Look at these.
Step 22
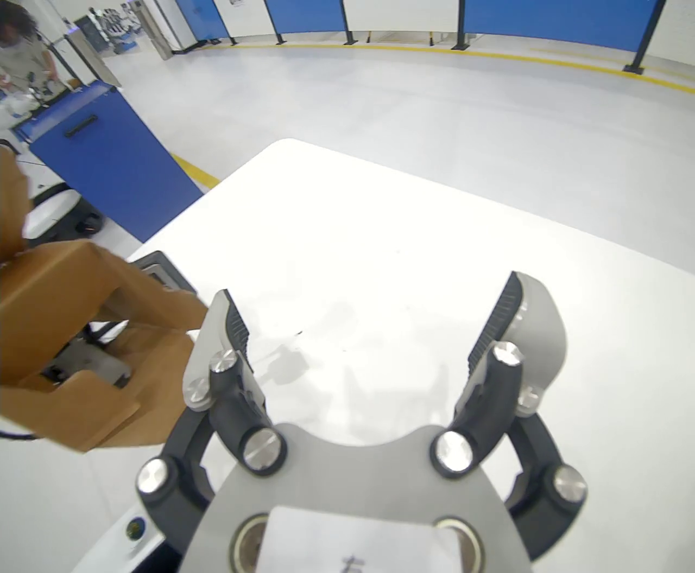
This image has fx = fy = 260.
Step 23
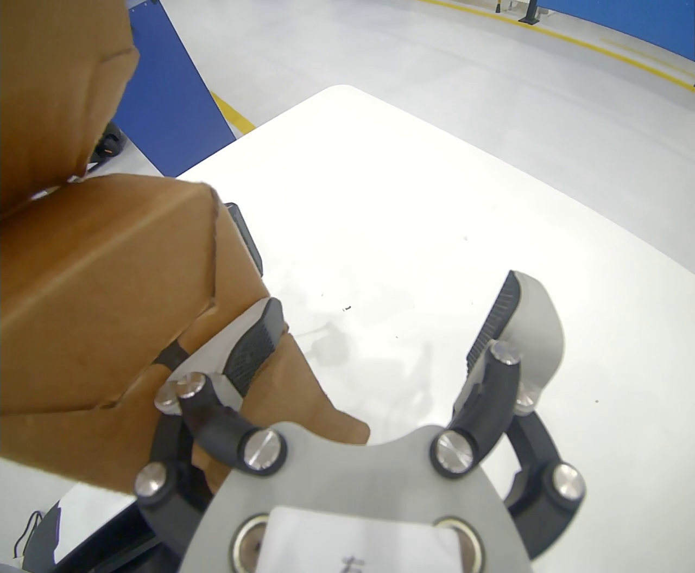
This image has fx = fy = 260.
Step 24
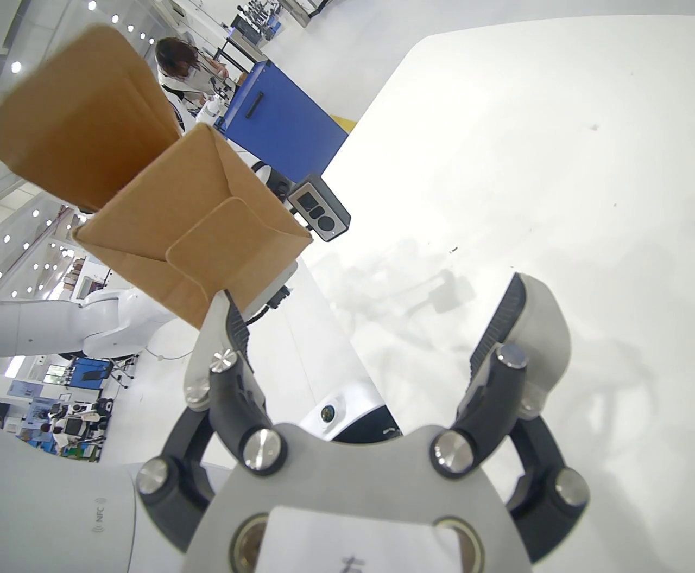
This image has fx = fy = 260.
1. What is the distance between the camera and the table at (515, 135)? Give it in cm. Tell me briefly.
Roughly 35.1 cm from the viewpoint.
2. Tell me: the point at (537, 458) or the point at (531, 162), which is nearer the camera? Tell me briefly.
The point at (537, 458), it seems.
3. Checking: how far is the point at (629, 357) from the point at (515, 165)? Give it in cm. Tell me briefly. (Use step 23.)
approx 134.4 cm
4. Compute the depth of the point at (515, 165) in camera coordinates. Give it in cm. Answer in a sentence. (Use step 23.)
The depth is 135.6 cm.
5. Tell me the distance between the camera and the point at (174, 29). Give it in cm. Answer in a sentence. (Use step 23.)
The camera is 96.2 cm from the point at (174, 29).
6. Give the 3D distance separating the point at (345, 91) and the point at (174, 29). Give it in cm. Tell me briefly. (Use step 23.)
Just about 97.1 cm.
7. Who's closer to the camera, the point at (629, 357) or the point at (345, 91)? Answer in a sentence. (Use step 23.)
The point at (629, 357) is nearer.
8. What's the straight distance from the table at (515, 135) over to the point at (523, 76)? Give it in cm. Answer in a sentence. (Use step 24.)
I'd say 11.6 cm.
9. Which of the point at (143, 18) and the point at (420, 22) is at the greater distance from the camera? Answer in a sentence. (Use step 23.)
The point at (420, 22) lies farther out.
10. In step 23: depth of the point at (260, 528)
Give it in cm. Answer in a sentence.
I'd say 4.7 cm.
